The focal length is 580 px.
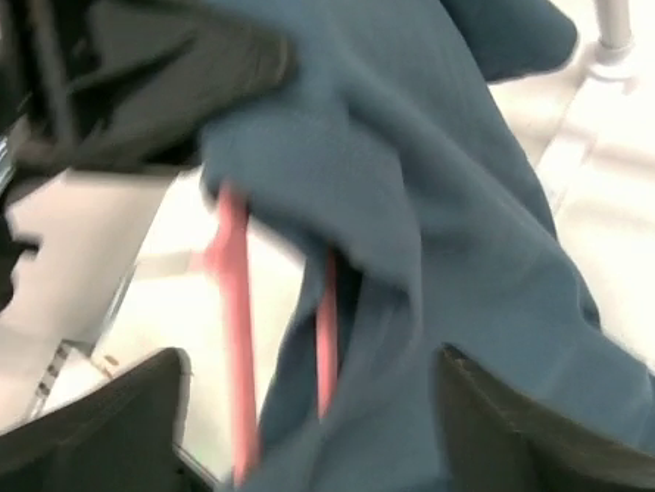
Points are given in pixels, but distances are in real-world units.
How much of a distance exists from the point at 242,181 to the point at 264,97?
0.027m

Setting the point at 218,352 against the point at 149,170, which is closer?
the point at 149,170

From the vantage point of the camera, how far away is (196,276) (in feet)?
2.451

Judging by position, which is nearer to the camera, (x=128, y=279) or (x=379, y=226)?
(x=379, y=226)

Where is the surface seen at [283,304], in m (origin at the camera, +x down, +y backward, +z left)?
(0.066, -0.658, 0.050)

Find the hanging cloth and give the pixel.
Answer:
[443, 307]

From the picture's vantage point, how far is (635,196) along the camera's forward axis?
0.490 m

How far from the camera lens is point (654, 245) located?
0.470 m

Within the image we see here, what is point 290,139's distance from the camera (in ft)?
0.607

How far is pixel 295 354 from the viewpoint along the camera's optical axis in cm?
21.6

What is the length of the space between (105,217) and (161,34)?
70.0 centimetres

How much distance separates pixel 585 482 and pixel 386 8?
0.639ft

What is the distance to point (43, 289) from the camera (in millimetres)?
815

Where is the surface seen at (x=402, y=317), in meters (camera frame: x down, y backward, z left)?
(0.027, -0.220, -0.028)

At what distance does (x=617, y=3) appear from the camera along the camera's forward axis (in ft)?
1.447

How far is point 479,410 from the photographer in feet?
0.321

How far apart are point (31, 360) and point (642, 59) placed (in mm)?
848

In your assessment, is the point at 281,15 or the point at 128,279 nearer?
the point at 281,15
